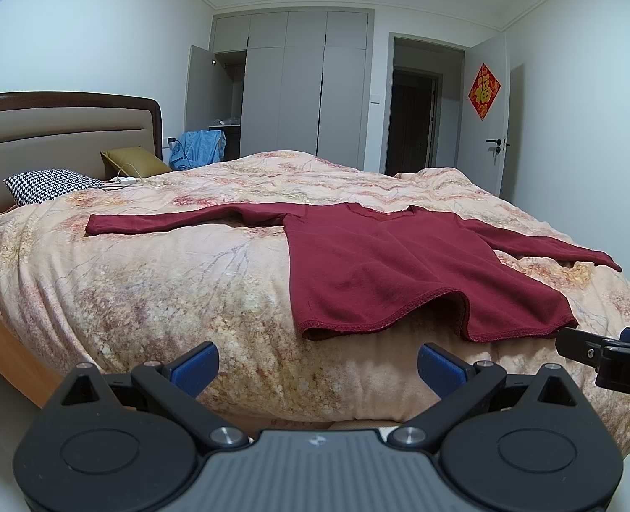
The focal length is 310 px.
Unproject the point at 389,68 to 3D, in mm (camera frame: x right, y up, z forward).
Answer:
(734, 1888, 2673)

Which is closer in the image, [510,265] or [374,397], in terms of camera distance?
[374,397]

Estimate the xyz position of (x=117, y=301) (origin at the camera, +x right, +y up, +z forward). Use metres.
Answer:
(-0.247, -0.054, 0.333)

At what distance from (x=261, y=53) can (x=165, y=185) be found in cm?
256.6

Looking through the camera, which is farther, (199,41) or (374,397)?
(199,41)

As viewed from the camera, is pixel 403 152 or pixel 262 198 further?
pixel 403 152

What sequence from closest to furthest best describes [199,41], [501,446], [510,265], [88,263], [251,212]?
[501,446]
[88,263]
[510,265]
[251,212]
[199,41]

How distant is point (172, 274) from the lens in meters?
0.37

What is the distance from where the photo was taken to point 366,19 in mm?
2501

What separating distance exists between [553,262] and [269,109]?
9.864 feet

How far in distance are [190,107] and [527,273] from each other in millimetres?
3162

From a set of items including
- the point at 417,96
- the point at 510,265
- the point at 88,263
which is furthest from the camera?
the point at 417,96

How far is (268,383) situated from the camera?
28.7cm

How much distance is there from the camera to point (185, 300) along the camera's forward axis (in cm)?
33.9

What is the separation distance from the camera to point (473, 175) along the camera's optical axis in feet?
8.58

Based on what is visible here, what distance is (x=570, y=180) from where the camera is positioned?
162.4 cm

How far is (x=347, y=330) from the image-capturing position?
293 mm

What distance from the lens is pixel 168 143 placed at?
251.5 cm

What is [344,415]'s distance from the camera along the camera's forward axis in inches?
10.97

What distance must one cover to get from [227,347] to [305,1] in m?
3.53

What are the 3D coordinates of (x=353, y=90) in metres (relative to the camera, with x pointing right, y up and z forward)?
(0.378, 1.649, 2.788)

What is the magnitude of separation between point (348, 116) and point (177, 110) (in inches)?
65.01

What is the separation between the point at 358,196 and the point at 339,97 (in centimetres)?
234.1
